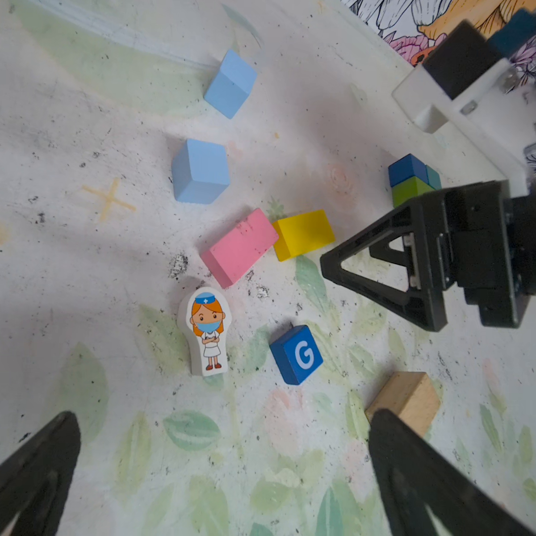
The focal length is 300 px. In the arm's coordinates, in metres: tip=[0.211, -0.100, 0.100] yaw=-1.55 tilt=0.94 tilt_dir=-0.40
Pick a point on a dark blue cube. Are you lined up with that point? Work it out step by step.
Dark blue cube: at (407, 168)
Spot straight below the gripper: (143, 409)
Offset right in the picture ≈ 0.293 m
Offset up in the picture ≈ 0.238 m
Picture right, in the arm's axes = (cos(yaw), sin(yaw)) = (cos(-1.55), sin(-1.55)) = (0.021, -1.000)
Picture up, in the arm's axes = (-sin(yaw), cos(yaw)) = (1.000, 0.021)
Move = offset right * picture right + offset up * picture up = 0.293 * (0.021, -1.000) + 0.238 * (1.000, 0.021) = (0.244, -0.288) m
Target = tip + move = (0.211, -0.100) + (0.244, -0.288) = (0.455, -0.388) m
Distance to move = sqrt(0.244^2 + (-0.288)^2) = 0.377 m
Lined up (within 0.02 m)? 0.377 >= 0.02, so no
